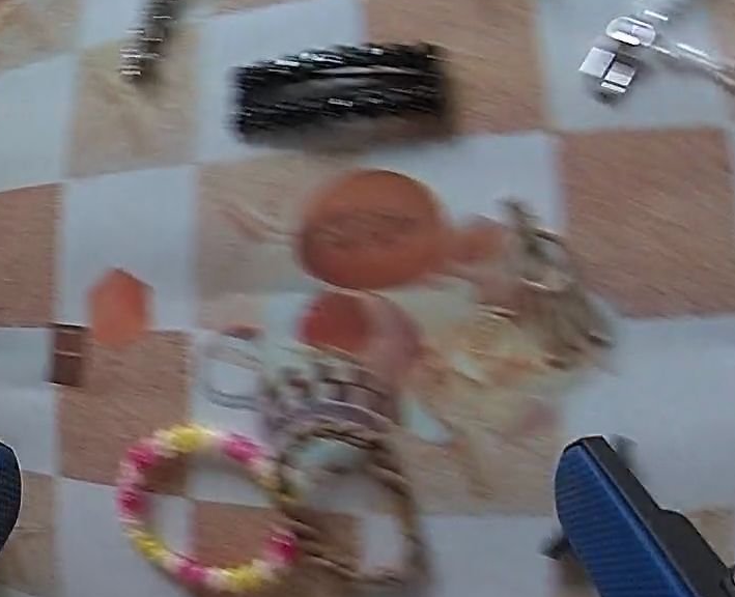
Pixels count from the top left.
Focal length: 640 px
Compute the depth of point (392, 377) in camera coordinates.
8.4 in
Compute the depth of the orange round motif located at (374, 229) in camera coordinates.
8.6 in
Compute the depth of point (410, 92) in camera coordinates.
8.3 in
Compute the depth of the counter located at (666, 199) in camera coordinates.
7.7 in
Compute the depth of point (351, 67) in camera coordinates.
8.6 in
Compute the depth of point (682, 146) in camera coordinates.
7.7 in
